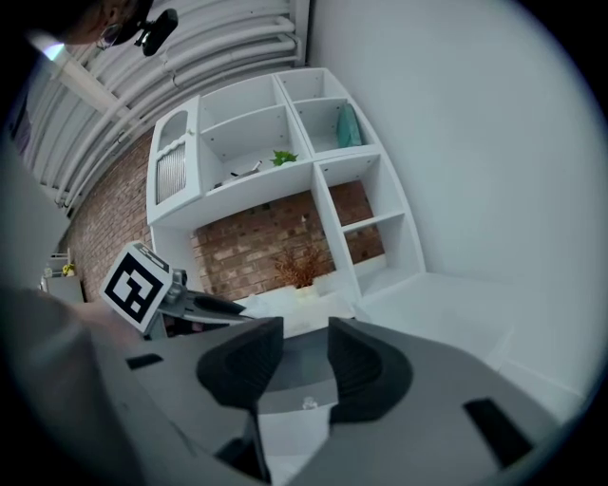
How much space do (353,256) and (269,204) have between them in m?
0.540

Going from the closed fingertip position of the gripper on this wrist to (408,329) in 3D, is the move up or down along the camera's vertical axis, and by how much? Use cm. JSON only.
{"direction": "down", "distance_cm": 12.7}

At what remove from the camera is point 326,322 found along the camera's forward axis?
10.42 inches

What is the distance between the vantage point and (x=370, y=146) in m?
0.462

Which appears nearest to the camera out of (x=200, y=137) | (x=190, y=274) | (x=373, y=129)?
(x=200, y=137)

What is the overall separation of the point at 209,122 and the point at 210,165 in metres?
0.284

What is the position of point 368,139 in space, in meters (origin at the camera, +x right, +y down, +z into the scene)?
(0.260, -0.431, 0.486)

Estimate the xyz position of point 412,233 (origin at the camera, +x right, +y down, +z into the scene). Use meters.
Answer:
(0.391, -0.038, 0.449)

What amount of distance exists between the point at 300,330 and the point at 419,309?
29.4 centimetres

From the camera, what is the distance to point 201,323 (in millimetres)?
129

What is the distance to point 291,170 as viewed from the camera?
472 millimetres

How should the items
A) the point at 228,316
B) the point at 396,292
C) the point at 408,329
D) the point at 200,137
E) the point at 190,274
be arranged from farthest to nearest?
the point at 190,274 > the point at 200,137 > the point at 396,292 > the point at 408,329 > the point at 228,316

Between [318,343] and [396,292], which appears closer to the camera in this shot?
[318,343]

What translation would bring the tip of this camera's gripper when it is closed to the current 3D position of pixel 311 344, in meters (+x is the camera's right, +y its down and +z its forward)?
(0.020, 0.165, 0.166)

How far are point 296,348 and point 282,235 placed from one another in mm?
555

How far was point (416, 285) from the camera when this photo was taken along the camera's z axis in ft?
1.307

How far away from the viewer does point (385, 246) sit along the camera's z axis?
2.096ft

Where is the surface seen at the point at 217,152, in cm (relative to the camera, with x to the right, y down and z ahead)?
(-44.1, -45.8, 58.1)

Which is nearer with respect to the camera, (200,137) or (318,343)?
(318,343)

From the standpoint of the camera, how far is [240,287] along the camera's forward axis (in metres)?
0.722

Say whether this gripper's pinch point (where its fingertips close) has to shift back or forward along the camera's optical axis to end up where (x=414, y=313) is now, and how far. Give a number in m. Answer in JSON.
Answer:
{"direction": "forward", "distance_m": 0.170}

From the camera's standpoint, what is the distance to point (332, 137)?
69.6cm

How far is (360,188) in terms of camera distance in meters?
0.774

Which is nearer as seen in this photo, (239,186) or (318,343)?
(318,343)

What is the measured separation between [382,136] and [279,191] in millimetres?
516

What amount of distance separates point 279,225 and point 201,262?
501 mm

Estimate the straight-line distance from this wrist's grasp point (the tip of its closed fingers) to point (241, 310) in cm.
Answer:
15.0
